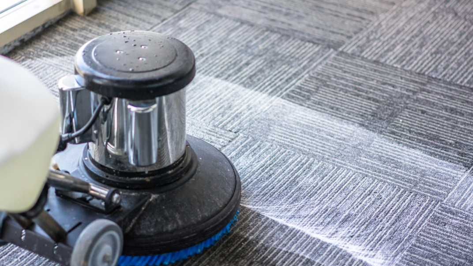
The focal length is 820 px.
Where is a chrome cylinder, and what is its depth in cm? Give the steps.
Location: (128, 129)
Endpoints: (62, 113), (185, 141)
Size in the image = √((185 − 62)² + (141 − 113)²) = 126 px
Physical size ≈ 25.8 cm
Depth = focal length × physical size / size in the image = 820 × 25.8 / 126 = 167.9 cm
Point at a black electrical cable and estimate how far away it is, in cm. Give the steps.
Location: (85, 128)
Endpoints: (57, 150), (111, 98)
Size in the image = √((111 − 57)² + (150 − 98)²) = 75 px
Physical size ≈ 15.1 cm
Depth = focal length × physical size / size in the image = 820 × 15.1 / 75 = 165.1 cm
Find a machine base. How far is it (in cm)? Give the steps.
Location: (141, 208)
Endpoints: (0, 232), (239, 191)
Size in the image = √((239 − 0)² + (232 − 191)²) = 242 px
Physical size ≈ 50.0 cm
Depth = focal length × physical size / size in the image = 820 × 50.0 / 242 = 169.4 cm
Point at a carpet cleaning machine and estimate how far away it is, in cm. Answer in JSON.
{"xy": [124, 166], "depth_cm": 171.3}
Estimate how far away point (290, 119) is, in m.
2.252
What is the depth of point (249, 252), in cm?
179.3
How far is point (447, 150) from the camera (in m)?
2.147
